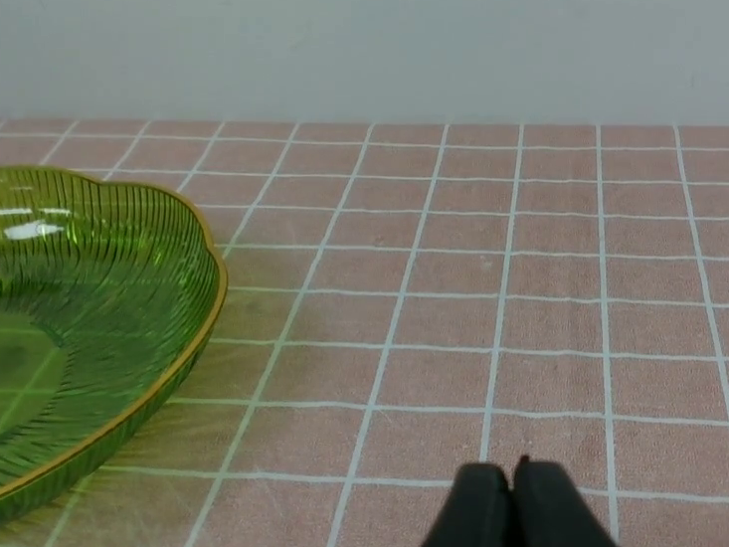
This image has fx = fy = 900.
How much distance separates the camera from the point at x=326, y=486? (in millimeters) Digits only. 356
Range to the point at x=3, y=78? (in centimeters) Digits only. 67.1
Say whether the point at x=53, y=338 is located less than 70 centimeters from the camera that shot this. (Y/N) Y
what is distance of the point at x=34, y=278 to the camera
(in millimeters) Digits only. 486
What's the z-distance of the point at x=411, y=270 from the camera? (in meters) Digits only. 0.479
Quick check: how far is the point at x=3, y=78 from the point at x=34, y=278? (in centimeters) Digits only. 24.5
